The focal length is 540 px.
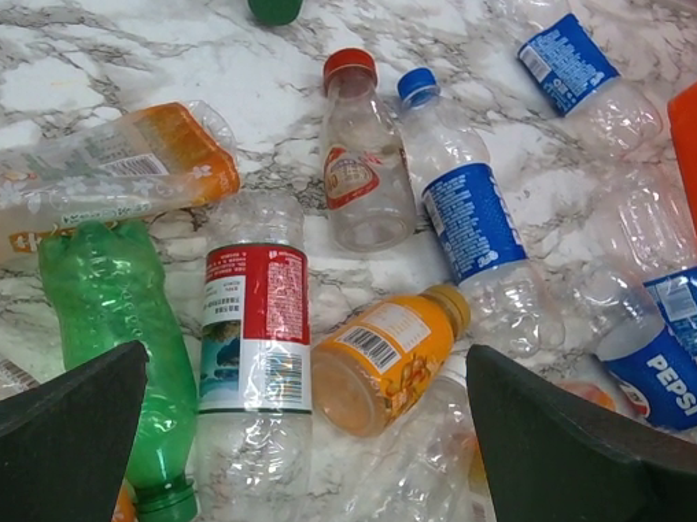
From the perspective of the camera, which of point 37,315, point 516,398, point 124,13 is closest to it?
point 516,398

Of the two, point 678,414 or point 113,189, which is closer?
point 113,189

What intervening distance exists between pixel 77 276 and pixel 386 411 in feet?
0.570

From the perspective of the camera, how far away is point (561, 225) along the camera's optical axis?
490 millimetres

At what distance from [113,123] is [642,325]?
0.407 meters

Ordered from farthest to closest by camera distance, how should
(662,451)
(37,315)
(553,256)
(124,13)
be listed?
(553,256) > (124,13) > (37,315) > (662,451)

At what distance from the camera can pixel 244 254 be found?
293 mm

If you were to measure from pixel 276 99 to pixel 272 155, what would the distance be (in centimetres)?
4.8

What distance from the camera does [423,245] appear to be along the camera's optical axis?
419mm

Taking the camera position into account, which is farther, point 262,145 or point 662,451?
point 262,145

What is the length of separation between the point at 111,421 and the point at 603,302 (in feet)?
1.497

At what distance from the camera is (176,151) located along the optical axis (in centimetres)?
32.3

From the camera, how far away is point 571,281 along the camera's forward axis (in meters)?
0.473

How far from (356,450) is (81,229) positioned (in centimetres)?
21.2

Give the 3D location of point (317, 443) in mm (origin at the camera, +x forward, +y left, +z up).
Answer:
(335, 20, -116)

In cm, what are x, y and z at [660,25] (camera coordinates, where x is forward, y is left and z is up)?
(67.7, -37.9, 28.6)

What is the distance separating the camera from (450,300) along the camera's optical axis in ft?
1.191

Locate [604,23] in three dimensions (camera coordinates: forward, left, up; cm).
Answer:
(62.6, -28.8, 26.7)

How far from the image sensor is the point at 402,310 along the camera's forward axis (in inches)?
12.87

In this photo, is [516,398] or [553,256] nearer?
[516,398]

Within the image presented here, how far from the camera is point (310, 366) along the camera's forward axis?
31.4 centimetres

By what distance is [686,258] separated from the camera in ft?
1.539

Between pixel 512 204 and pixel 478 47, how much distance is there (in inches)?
6.38
